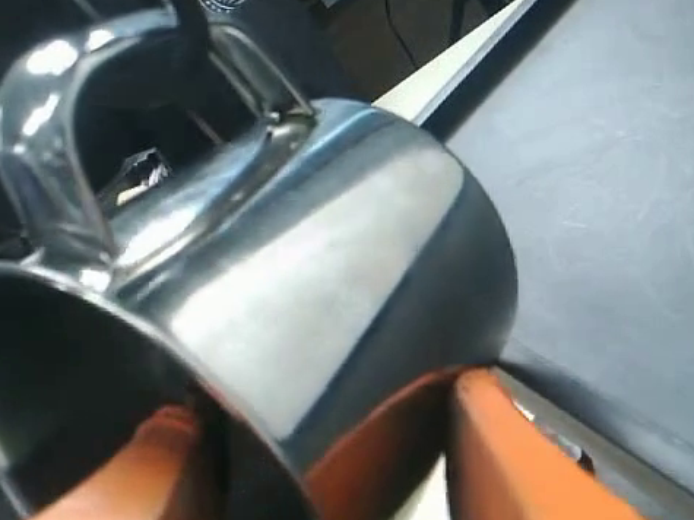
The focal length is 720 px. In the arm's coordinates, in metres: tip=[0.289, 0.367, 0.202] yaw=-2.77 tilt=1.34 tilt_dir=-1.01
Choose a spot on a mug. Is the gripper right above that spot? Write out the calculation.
Mug: pixel (320, 256)
Going straight down, the gripper lands at: (342, 431)
Offset right in the picture ≈ 0.019 m, ignoring height (the point only appears left of the landing spot because of the viewpoint)
Offset up in the picture ≈ 0.004 m
Picture right, in the arm's axes = (cos(yaw), sin(yaw)) = (cos(-2.77), sin(-2.77)) = (-0.932, -0.363)
Picture up, in the arm's axes = (-sin(yaw), cos(yaw)) = (0.363, -0.932)
Move = offset right × picture right + offset up × picture up = 0.019 × (-0.932, -0.363) + 0.004 × (0.363, -0.932) = (-0.016, -0.011) m
Target = tip + move = (0.289, 0.367) + (-0.016, -0.011) = (0.273, 0.356) m
Distance to move = √((-0.016)² + (-0.011)²) = 0.019 m
Lined up (within 0.02 m)? 0.019 < 0.02, so yes
